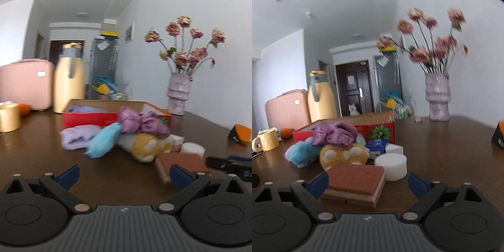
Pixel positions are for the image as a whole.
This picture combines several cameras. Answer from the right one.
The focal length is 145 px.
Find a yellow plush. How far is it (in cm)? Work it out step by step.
Location: (342, 155)
Edges: (319, 159), (368, 151)
Span in the image = √((368 − 319)² + (159 − 151)²) = 50 px
Real span ≈ 9.9 cm
Depth = focal length × real span / span in the image = 145 × 9.9 / 50 = 28.7 cm
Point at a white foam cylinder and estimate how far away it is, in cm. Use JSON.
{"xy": [392, 164], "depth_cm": 23.4}
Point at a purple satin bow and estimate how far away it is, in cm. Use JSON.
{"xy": [335, 135], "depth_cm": 27.3}
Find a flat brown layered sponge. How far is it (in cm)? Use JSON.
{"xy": [355, 181], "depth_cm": 20.1}
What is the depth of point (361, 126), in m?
0.39
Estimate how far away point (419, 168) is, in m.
0.27
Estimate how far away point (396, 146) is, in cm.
33.8
